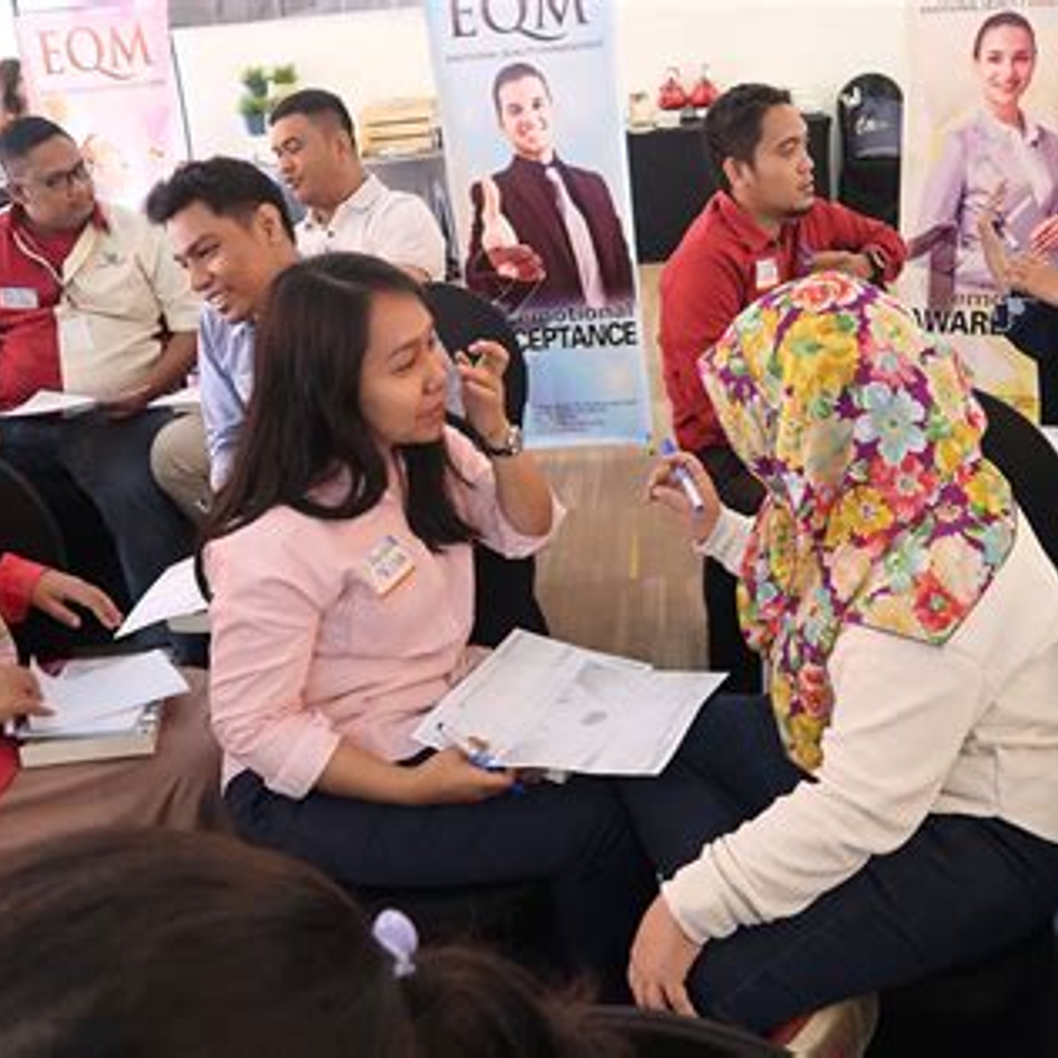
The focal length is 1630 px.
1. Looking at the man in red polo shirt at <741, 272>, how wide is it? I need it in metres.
Approximately 0.450 metres
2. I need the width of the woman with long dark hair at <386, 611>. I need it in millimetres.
Approximately 472 millimetres
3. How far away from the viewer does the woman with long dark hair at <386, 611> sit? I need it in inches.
Approximately 81.2 inches
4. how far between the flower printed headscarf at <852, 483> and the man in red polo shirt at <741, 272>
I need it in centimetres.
Approximately 144.6 centimetres
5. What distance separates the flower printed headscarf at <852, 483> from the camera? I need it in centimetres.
Approximately 181.8 centimetres
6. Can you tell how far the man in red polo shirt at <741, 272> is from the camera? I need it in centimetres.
Approximately 319.1 centimetres
